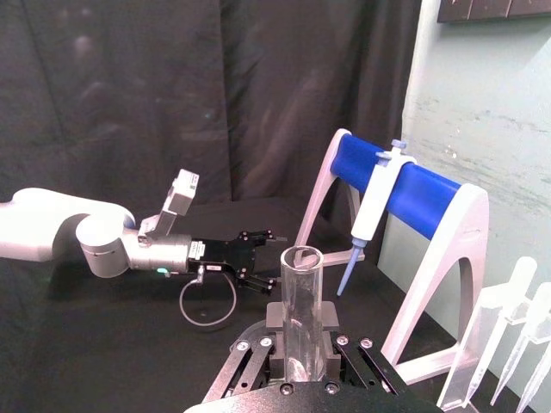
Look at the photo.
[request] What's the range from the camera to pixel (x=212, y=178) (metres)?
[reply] Roughly 0.906m.
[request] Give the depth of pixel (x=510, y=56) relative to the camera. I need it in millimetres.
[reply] Roughly 667mm.
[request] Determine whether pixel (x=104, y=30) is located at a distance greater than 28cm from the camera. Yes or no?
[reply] Yes.
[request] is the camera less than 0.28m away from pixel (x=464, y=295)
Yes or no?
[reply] No.
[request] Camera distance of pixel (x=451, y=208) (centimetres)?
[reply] Roughly 35.4cm.
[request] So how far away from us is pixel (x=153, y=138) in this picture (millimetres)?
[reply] Roughly 814mm.
